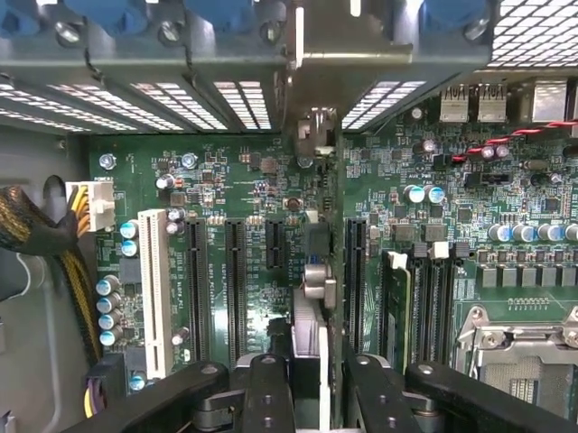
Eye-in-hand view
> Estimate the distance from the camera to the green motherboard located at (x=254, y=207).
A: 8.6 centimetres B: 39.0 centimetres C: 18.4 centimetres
C
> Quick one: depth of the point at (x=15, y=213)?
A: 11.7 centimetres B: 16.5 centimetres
A
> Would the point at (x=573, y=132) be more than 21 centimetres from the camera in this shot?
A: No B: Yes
A
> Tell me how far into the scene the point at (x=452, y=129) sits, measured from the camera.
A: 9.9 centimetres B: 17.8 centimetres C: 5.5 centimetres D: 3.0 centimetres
B
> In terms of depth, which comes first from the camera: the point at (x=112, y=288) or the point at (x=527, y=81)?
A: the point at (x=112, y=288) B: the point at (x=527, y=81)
B
